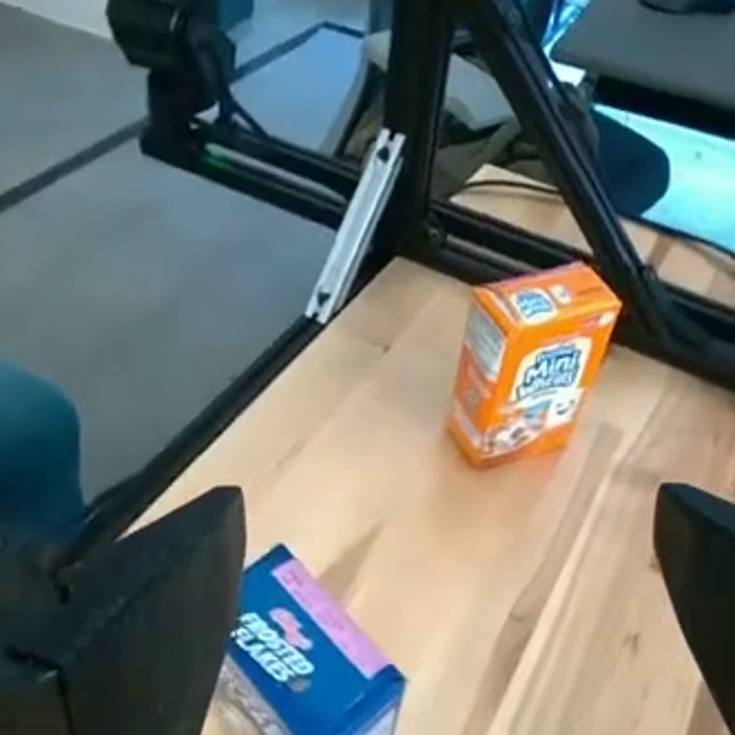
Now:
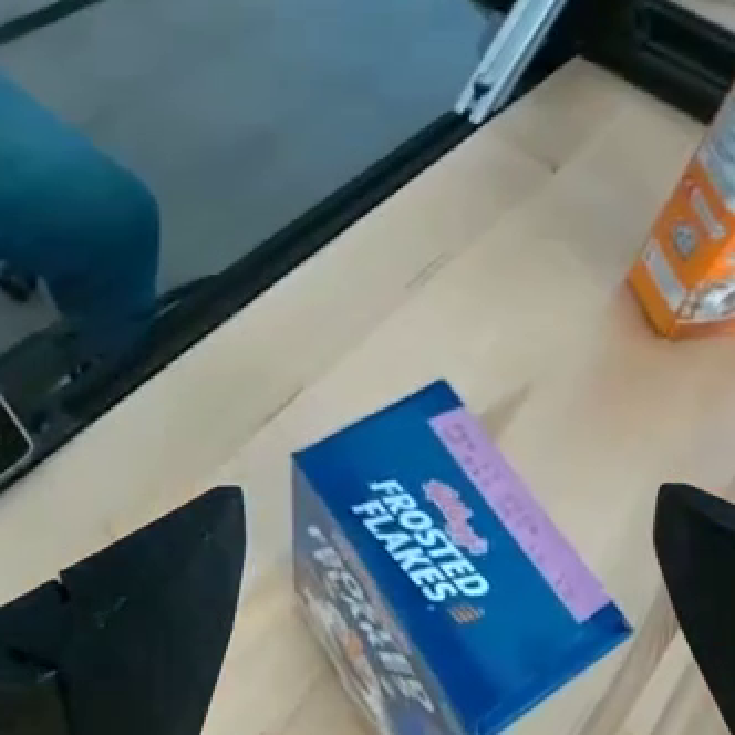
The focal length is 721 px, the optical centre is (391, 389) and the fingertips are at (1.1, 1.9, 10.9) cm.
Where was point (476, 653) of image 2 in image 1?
[309, 710]
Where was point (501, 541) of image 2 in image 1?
[320, 639]
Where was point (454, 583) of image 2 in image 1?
[292, 668]
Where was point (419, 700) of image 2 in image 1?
out of view
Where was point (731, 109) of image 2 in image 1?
[473, 314]
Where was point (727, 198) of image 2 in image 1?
[485, 371]
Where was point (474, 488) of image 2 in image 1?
[302, 609]
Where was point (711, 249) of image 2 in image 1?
[487, 405]
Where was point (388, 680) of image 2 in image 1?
out of view
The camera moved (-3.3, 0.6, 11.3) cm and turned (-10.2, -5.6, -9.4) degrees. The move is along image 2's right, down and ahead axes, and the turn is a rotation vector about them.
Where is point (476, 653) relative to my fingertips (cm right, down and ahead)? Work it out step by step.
Same point in image 1: (309, 710)
Lens distortion: small
Without the rotation = (309, 710) rotated by (10.2, 5.6, 9.4) degrees = (345, 554)
Parallax in x = 345 - 476 = -131 px
Pixels from centre = 345 - 391 = -46 px
Depth = (focal length * move right - pixels from centre * move ahead) / parallax = (721 * (-3.3) - (-46) * 11.3) / (-131) = (-2379.3 - (-519.8)) / (-131) = -1859.5 / (-131) = 14.2 cm
Right of the camera = (x - centre x) * depth / focal length = (476 - 391) * 14.2 / 721 = 1.7 cm
Down from the camera = (y - centre y) * depth / focal length = (653 - 389) * 14.2 / 721 = 5.2 cm
Offset = (right, down, depth) - fingertips = (1.7, 5.2, 14.2) - (1.1, 1.9, 10.9) = (0.6, 3.3, 3.3) cm
If I closed now, would that point be between the fingertips? no
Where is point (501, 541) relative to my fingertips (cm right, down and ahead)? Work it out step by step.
Same point in image 1: (320, 639)
Lens distortion: small
Without the rotation = (320, 639) rotated by (10.2, 5.6, 9.4) degrees = (364, 493)
Parallax in x = 364 - 501 = -137 px
Pixels from centre = 364 - 391 = -27 px
Depth = (focal length * move right - pixels from centre * move ahead) / parallax = (721 * (-3.3) - (-27) * 11.3) / (-137) = (-2379.3 - (-305.1)) / (-137) = -2074.2 / (-137) = 15.1 cm
Right of the camera = (x - centre x) * depth / focal length = (501 - 391) * 15.1 / 721 = 2.3 cm
Down from the camera = (y - centre y) * depth / focal length = (541 - 389) * 15.1 / 721 = 3.2 cm
Offset = (right, down, depth) - fingertips = (2.3, 3.2, 15.1) - (1.1, 1.9, 10.9) = (1.2, 1.3, 4.2) cm
If I closed now, would that point be between the fingertips? no
